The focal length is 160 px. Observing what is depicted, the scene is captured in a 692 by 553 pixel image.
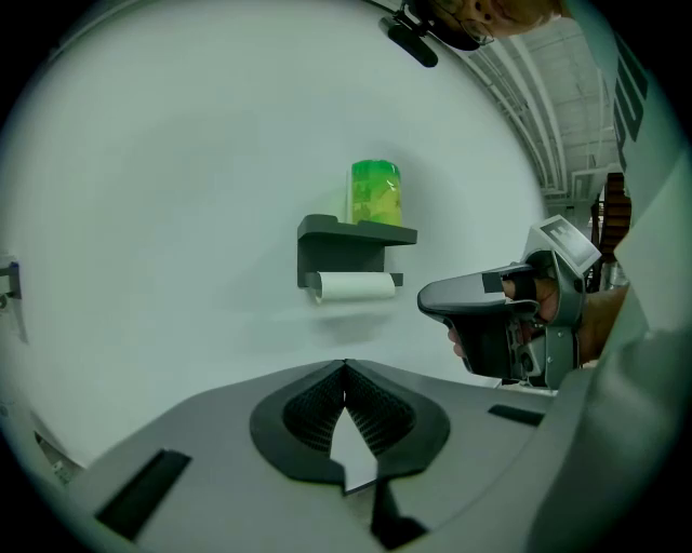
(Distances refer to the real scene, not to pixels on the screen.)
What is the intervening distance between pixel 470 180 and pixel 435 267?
0.36 metres

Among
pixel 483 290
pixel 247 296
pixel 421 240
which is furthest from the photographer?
pixel 421 240

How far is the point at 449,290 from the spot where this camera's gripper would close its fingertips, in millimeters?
86

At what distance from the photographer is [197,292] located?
0.20 m

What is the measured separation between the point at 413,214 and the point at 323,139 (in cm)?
24.4

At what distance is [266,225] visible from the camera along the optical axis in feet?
0.78

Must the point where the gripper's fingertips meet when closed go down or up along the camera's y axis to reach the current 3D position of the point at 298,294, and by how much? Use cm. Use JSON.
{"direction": "up", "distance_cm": 2.6}

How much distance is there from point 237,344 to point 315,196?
286 millimetres

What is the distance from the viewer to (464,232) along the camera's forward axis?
1.389 ft

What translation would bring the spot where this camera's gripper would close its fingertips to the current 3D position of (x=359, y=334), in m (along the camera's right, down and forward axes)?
(0.021, 0.060, 0.209)

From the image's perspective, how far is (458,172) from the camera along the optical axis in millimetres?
397

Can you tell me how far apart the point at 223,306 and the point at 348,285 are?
0.670 ft

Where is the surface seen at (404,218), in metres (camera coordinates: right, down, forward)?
(0.130, -0.131, 0.334)

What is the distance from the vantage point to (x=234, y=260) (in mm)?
225

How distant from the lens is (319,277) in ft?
0.62

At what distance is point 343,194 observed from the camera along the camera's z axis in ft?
0.91

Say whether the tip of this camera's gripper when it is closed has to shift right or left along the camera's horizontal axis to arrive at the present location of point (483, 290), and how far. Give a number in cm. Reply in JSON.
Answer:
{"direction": "right", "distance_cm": 9.4}

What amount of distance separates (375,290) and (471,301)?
0.12m

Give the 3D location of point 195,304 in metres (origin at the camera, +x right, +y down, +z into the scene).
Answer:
(-0.240, 0.041, 0.205)

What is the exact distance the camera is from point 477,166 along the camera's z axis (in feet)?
1.45

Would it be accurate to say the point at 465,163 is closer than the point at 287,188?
No

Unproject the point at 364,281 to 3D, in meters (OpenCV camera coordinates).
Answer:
(0.024, 0.004, 0.202)

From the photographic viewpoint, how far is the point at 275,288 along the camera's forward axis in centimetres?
25.2

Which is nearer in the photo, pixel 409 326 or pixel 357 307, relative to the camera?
pixel 357 307

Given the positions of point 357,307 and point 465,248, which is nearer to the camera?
point 357,307

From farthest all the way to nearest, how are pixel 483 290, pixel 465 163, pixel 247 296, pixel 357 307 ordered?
pixel 465 163, pixel 357 307, pixel 247 296, pixel 483 290

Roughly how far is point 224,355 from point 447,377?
0.66 meters
